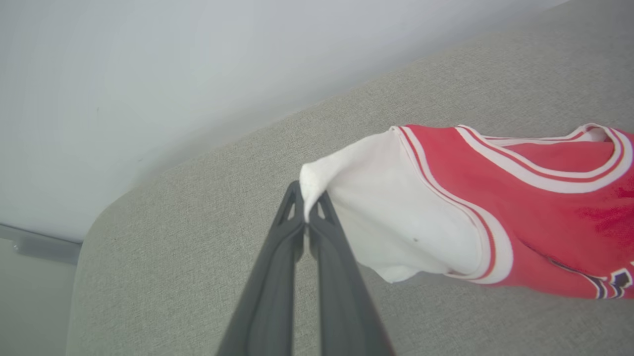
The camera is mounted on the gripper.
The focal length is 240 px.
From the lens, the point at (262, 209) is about 28 centimetres away.
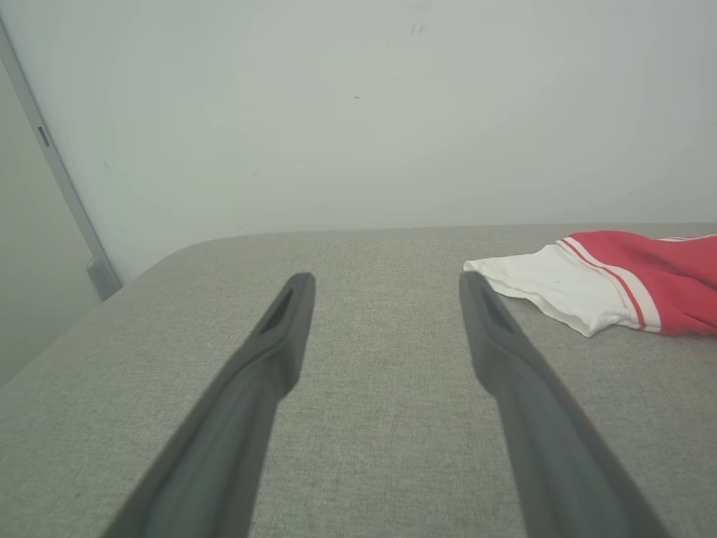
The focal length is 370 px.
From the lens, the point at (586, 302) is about 28 centimetres away.
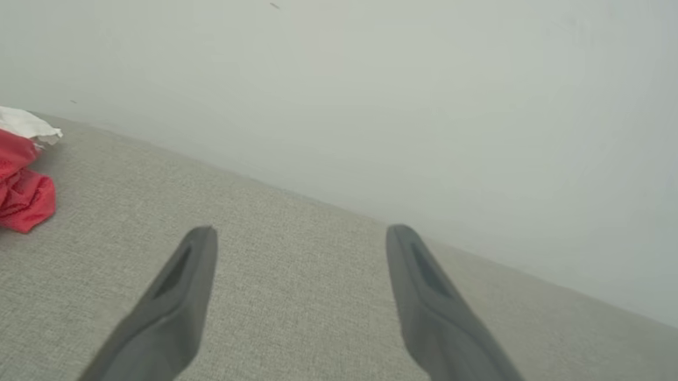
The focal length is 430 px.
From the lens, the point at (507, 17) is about 56 centimetres away.
